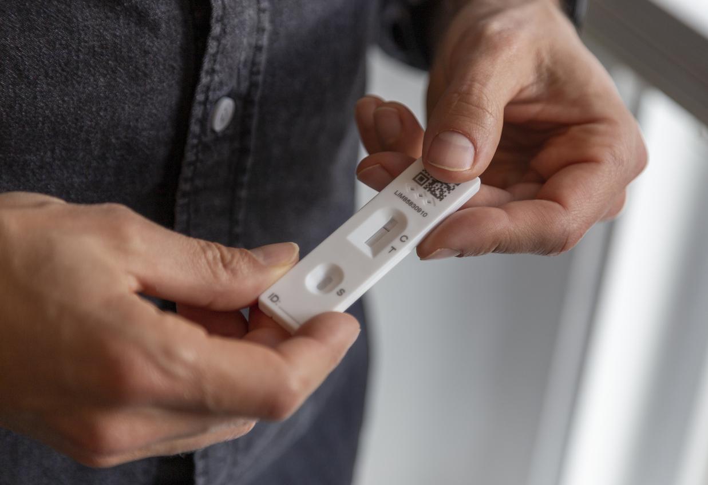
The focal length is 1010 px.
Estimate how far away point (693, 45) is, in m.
0.290
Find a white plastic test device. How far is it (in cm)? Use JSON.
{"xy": [364, 247], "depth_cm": 26.4}
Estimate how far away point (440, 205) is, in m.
0.267
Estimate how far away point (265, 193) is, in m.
0.314
